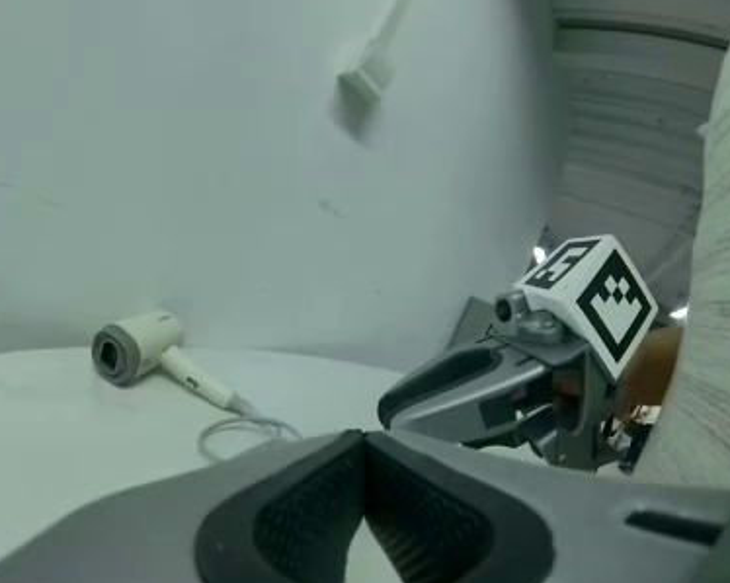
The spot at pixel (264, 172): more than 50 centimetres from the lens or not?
no
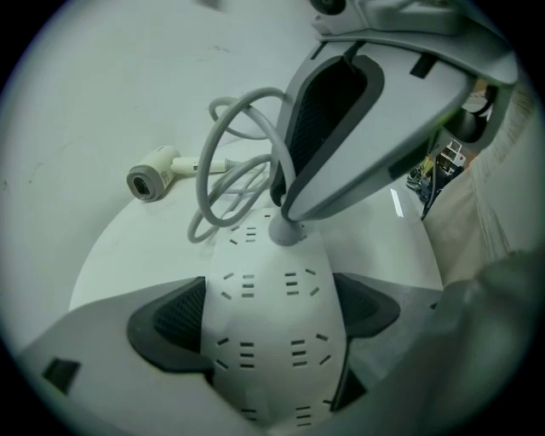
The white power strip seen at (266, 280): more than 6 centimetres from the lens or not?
yes
